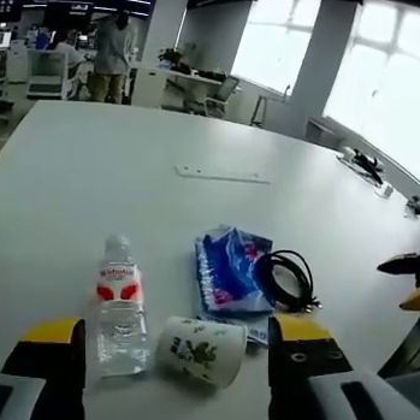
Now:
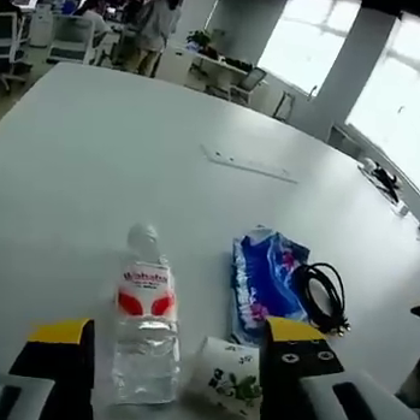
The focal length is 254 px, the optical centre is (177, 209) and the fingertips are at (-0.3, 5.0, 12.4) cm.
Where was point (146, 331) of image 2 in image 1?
[118, 313]
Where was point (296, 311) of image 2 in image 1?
[251, 292]
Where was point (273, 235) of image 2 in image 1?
[231, 231]
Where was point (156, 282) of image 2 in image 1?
[124, 275]
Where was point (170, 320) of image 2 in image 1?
[137, 303]
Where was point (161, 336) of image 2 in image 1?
[131, 316]
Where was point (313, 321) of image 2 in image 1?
[280, 302]
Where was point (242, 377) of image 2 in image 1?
[197, 343]
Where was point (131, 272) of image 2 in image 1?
[105, 270]
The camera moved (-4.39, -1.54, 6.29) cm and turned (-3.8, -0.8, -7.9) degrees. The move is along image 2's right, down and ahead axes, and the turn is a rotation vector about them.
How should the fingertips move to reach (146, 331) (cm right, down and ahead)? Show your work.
Same point in image 1: (118, 313)
Lens distortion: noticeable, but triangulation still works here
Without the rotation = (118, 313) rotated by (3.8, 0.8, 7.9) degrees = (111, 285)
Disparity in y = 285 - 331 = -46 px
Pixels from centre = 285 - 209 = 76 px
Depth = (focal length × move down - pixels from centre × move ahead) / disparity = (254 × (-1.54) - 76 × 6.29) / (-46) = (-391.16 - 478.04) / (-46) = -869.2 / (-46) = 18.9 cm
Right of the camera ≈ -2.5 cm
Down from the camera ≈ 9.9 cm
From the fingertips = (right, down, depth) - fingertips = (-2.5, 9.9, 18.9) - (-0.3, 5.0, 12.4) = (-2.2, 4.9, 6.5) cm
Would the fingertips close on that exact spot? no
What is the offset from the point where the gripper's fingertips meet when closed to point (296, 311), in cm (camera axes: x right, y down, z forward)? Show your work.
Same point in image 1: (251, 292)
Lens distortion: too large to triangulate
Depth by eye ≈ 23.7 cm
Right of the camera ≈ 12.9 cm
Down from the camera ≈ 10.9 cm
From the fingertips = (right, down, depth) - fingertips = (12.9, 10.9, 23.7) - (-0.3, 5.0, 12.4) = (13.2, 5.9, 11.3) cm
Would the fingertips close on that exact spot? no
